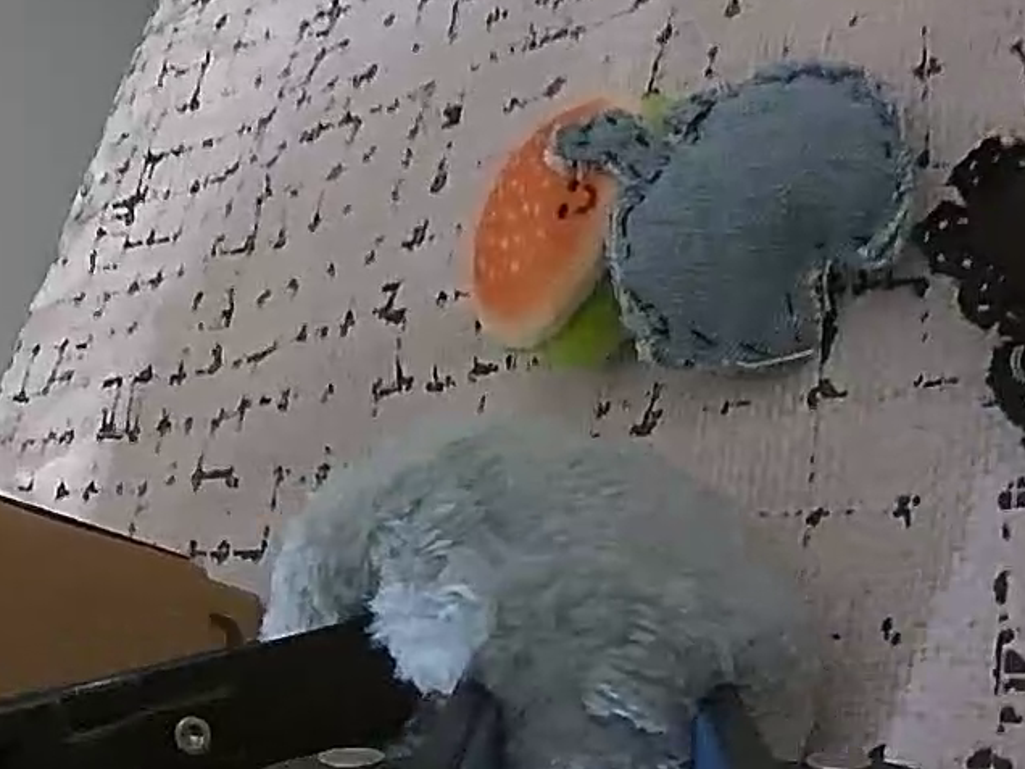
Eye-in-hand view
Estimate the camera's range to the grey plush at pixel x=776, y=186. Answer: ~0.215 meters
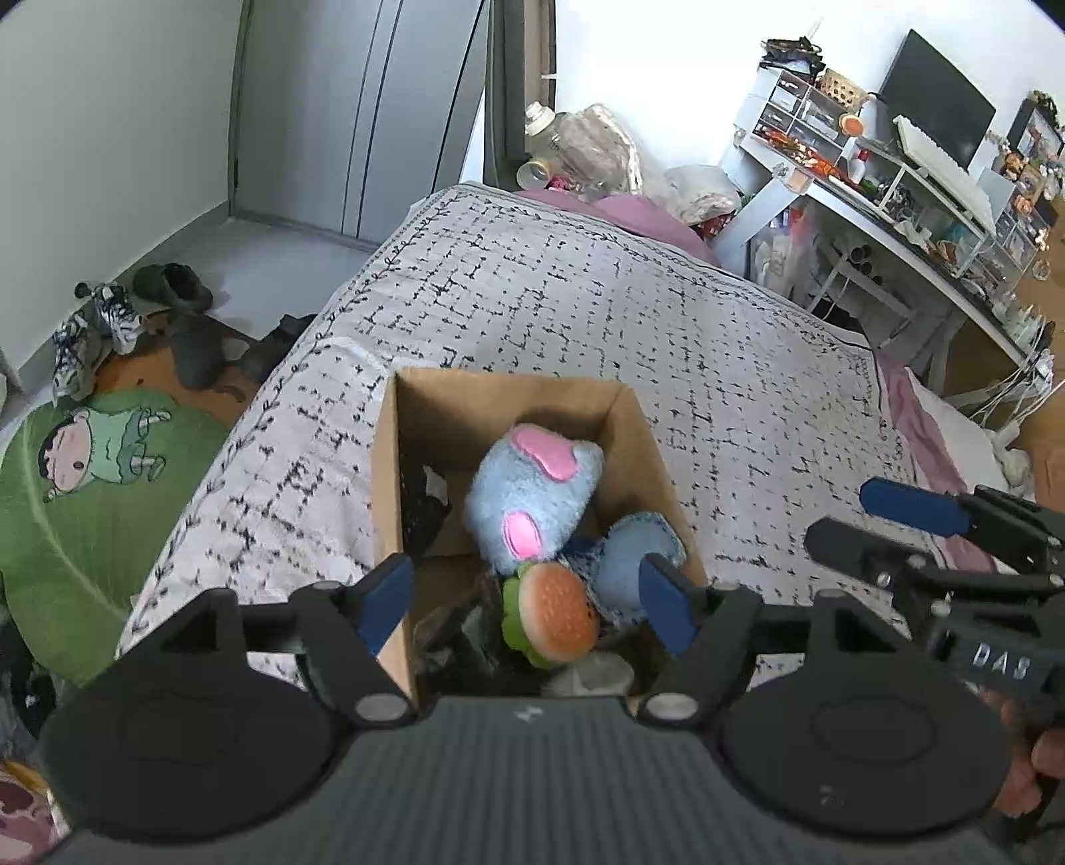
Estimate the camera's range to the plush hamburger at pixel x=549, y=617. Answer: ~0.245 meters
